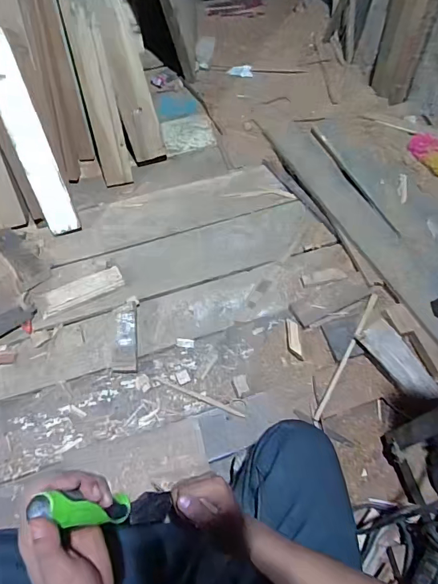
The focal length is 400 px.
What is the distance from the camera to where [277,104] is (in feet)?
4.926

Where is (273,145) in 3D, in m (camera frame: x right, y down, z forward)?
(0.182, -0.490, 1.356)

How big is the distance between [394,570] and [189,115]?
4.581 feet

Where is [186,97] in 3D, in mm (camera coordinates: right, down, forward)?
(-120, -708, 1475)

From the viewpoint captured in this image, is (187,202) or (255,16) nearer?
(187,202)

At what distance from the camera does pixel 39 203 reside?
1117mm

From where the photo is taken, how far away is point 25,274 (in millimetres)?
1080

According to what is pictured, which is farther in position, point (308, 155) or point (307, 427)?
point (308, 155)

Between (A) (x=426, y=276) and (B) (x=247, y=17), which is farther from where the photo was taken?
(B) (x=247, y=17)

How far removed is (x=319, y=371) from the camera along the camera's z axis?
93.8 cm

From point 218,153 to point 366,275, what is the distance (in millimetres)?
653

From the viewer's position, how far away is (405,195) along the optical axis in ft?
3.689

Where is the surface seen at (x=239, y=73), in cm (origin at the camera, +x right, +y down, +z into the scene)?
(7.9, -83.0, 153.6)

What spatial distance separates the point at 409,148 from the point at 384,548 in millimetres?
1069

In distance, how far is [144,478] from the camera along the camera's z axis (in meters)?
0.788

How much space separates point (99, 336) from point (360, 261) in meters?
0.701

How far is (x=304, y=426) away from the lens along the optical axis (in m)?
0.662

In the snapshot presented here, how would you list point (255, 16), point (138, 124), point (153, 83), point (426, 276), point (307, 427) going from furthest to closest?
point (255, 16)
point (153, 83)
point (138, 124)
point (426, 276)
point (307, 427)

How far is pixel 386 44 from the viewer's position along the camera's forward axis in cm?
128.6

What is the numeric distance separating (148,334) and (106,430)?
0.242 metres

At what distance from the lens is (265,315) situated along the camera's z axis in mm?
1025

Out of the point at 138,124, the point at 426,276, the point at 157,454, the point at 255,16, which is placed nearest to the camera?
the point at 157,454

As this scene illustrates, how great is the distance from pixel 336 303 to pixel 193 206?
19.96 inches
